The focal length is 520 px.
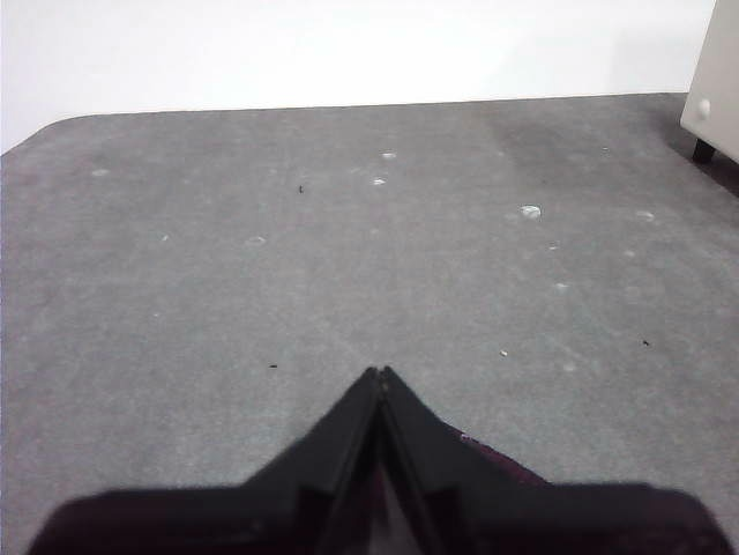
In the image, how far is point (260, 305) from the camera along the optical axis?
35.1cm

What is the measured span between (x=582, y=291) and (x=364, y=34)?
47.7 cm

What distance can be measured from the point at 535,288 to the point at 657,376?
9.7 cm

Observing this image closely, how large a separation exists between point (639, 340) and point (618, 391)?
0.162 feet

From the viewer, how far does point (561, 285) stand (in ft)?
1.20

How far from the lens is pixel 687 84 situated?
0.74 m

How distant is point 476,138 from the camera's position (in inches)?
24.06

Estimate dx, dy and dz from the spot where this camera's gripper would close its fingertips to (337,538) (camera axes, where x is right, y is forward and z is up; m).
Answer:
(-0.007, -0.047, -0.008)

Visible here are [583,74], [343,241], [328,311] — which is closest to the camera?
[328,311]

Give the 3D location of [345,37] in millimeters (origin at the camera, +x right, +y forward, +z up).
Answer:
(-42, 675, 309)

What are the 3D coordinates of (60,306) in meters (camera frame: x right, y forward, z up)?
(-0.213, 0.354, -0.019)

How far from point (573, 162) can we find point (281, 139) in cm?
32.8

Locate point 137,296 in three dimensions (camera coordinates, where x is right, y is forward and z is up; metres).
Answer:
(-0.165, 0.361, -0.012)

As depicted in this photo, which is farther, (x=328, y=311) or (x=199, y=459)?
(x=328, y=311)

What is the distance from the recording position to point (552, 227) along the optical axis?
0.43 metres

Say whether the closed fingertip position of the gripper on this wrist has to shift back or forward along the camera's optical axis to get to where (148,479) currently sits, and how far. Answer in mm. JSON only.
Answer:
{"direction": "forward", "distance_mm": 120}

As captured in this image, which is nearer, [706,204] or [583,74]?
[706,204]

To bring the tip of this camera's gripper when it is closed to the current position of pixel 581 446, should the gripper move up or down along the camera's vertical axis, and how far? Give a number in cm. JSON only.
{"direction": "down", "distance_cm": 5.1}

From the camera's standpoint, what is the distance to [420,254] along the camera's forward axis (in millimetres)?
401

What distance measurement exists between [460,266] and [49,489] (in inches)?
10.95

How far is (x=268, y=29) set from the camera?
663 millimetres

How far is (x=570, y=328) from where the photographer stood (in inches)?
12.83

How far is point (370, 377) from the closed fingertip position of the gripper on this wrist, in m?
0.007

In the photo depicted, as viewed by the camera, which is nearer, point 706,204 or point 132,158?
point 706,204

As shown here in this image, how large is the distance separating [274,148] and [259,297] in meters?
0.29

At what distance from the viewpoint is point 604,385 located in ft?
0.94

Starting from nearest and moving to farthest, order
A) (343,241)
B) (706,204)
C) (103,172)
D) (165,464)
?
(165,464) < (343,241) < (706,204) < (103,172)
